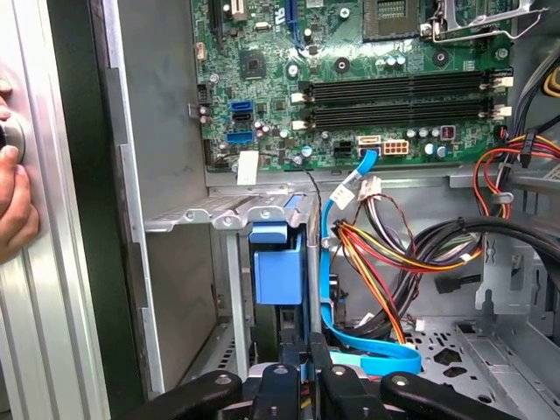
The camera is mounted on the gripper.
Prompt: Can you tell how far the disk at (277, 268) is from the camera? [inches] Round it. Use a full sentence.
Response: Seen from the camera, the disk at (277, 268) lies at a depth of 6 in.

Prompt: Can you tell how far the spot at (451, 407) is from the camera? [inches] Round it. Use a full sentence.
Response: Seen from the camera, the spot at (451, 407) lies at a depth of 4 in.

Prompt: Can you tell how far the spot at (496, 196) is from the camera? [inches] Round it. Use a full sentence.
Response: Seen from the camera, the spot at (496, 196) lies at a depth of 10 in.

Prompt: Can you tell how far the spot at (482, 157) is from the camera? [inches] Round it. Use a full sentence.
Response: Seen from the camera, the spot at (482, 157) lies at a depth of 10 in.

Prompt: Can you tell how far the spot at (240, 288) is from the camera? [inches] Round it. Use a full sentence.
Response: Seen from the camera, the spot at (240, 288) lies at a depth of 7 in.

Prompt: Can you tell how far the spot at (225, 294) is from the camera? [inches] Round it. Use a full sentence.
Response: Seen from the camera, the spot at (225, 294) lies at a depth of 13 in.

